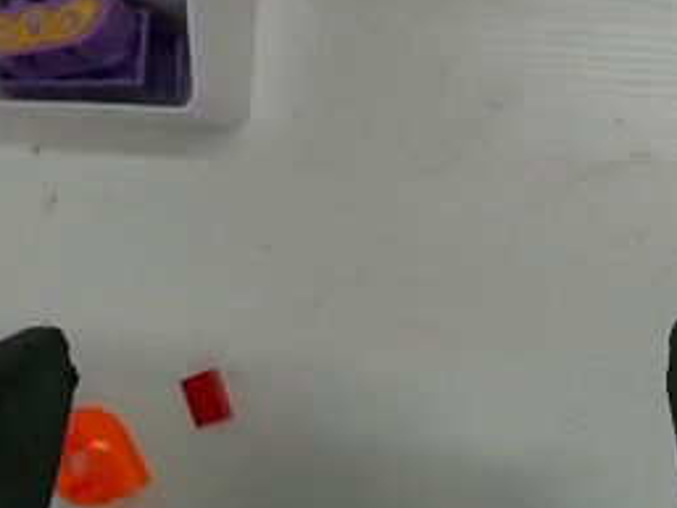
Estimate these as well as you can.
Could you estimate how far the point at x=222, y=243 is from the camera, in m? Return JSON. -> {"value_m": 0.487}
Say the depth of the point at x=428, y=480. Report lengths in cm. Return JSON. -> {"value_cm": 46.8}
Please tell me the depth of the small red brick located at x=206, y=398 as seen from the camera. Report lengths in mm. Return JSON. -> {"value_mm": 479}
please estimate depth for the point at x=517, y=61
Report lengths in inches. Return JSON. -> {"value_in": 18.0}
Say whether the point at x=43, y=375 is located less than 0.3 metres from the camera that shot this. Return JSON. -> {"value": true}
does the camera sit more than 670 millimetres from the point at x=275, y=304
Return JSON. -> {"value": false}
